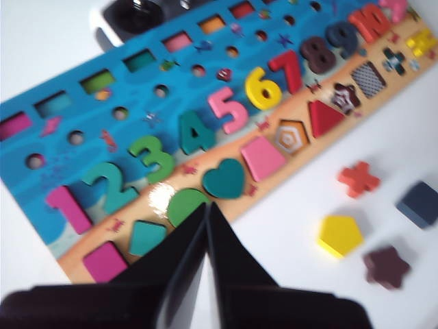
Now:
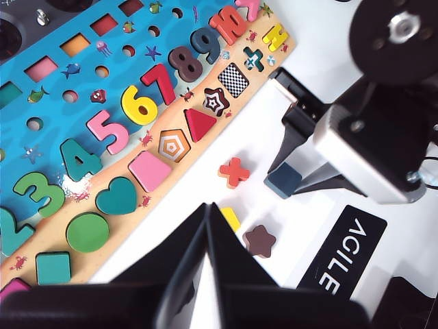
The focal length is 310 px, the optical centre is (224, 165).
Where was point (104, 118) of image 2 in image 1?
[226, 95]
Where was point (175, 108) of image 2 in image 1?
[299, 99]
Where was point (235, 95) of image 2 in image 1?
[369, 96]
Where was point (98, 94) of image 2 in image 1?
[224, 73]
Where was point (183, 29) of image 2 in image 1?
[320, 21]
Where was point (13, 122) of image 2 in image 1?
[142, 86]
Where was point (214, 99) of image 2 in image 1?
[343, 96]
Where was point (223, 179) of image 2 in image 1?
[344, 185]
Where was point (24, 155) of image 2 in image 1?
[145, 119]
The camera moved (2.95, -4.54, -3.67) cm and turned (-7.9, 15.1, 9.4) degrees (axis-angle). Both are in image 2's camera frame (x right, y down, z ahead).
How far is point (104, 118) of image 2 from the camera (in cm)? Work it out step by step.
In image 1: (226, 95)
Lens distortion: small
Corrected for the turn = (226, 95) rotated by (7.9, -15.1, -9.4) degrees = (125, 52)
Shift in y = 52 - 118 = -66 px
Pixels from centre = 52 - 165 = -113 px
Depth = (focal length * move down - pixels from centre * move ahead) / shift = (310 * (-4.54) - (-113) * (-3.67)) / (-66) = (-1407.4 - 414.71) / (-66) = -1822.11 / (-66) = 27.6 cm
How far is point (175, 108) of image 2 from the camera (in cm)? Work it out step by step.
In image 1: (299, 99)
Lens distortion: small
Corrected for the turn = (299, 99) rotated by (7.9, -15.1, -9.4) degrees = (202, 50)
Shift in y = 50 - 108 = -58 px
Pixels from centre = 50 - 165 = -115 px
Depth = (focal length * move down - pixels from centre * move ahead) / shift = (310 * (-4.54) - (-115) * (-3.67)) / (-58) = (-1407.4 - 422.05) / (-58) = -1829.45 / (-58) = 31.5 cm
